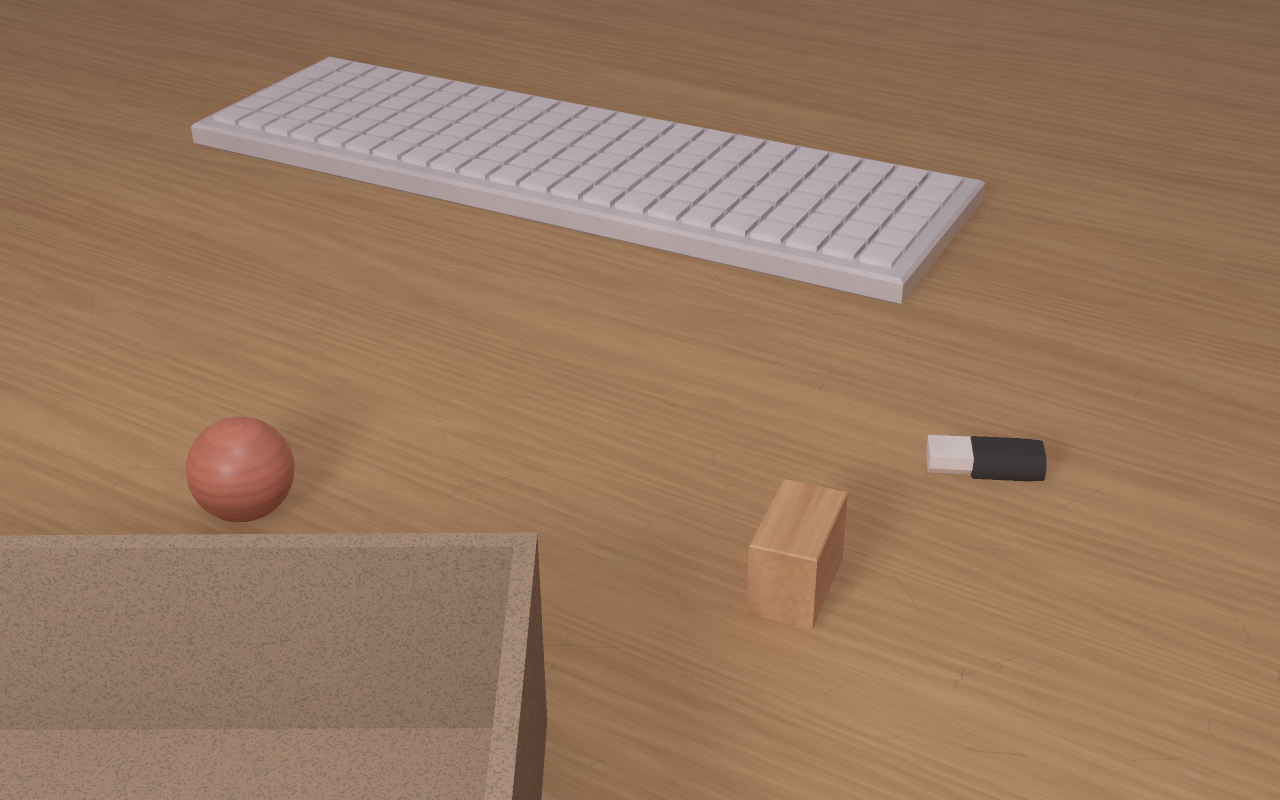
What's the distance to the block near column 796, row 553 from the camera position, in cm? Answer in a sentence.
From the lens, the block near column 796, row 553 is about 51.2 cm away.
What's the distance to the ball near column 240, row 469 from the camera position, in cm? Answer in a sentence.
From the lens, the ball near column 240, row 469 is about 55.7 cm away.
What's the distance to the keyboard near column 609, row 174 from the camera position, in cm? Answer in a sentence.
From the lens, the keyboard near column 609, row 174 is about 81.7 cm away.
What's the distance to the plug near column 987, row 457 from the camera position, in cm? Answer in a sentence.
From the lens, the plug near column 987, row 457 is about 59.4 cm away.
